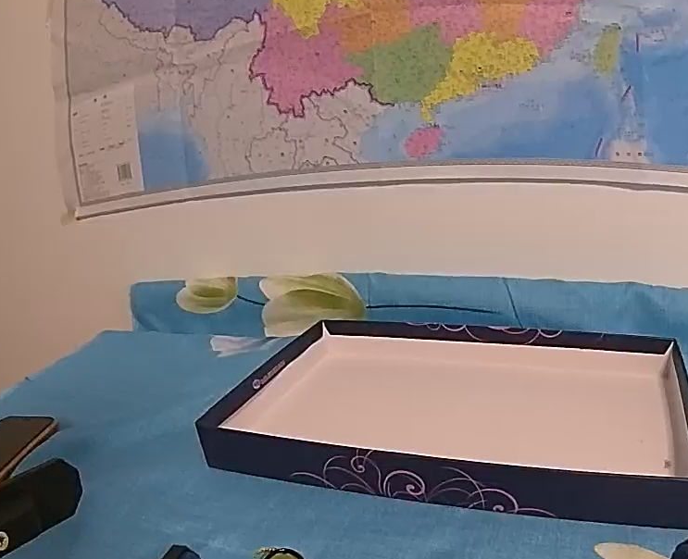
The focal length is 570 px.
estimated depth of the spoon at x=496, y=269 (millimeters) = not visible
